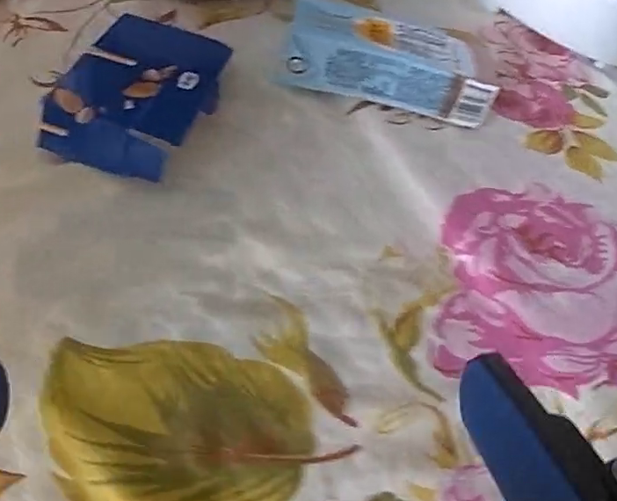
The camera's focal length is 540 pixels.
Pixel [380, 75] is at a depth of 0.277 m.
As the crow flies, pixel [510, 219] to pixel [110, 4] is 0.279 m.
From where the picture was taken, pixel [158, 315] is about 0.214 m away.
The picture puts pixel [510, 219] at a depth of 0.279 m.
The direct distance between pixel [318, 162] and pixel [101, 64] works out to 0.122 m.
